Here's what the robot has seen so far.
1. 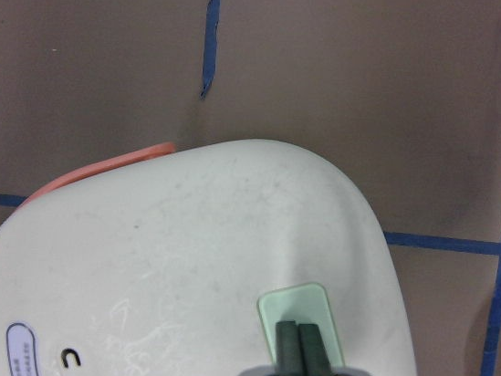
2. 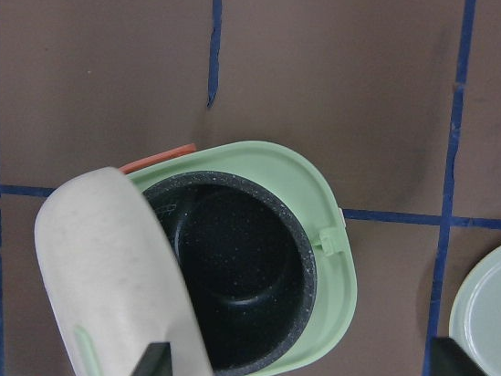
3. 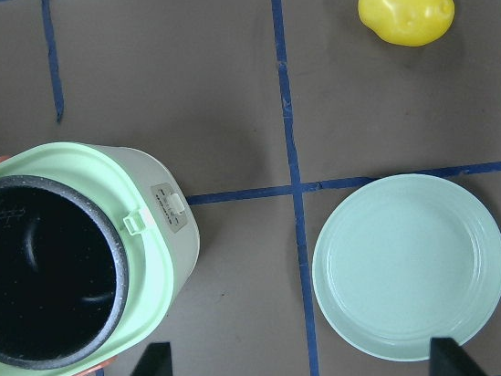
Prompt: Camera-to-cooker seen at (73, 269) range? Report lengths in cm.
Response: I'd say 41.6 centimetres.

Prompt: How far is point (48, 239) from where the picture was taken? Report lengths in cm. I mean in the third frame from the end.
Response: Roughly 17.4 centimetres from the viewpoint.

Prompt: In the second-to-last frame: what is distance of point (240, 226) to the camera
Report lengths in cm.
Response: Point (240, 226) sits about 38.3 centimetres away.

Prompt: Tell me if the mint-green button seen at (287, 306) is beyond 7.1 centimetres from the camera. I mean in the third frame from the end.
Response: Yes.

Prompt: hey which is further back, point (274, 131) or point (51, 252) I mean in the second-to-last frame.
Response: Point (274, 131), I'd say.

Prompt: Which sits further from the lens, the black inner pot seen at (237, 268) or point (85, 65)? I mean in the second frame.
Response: It would be point (85, 65).

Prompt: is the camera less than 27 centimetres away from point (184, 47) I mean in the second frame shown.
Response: No.

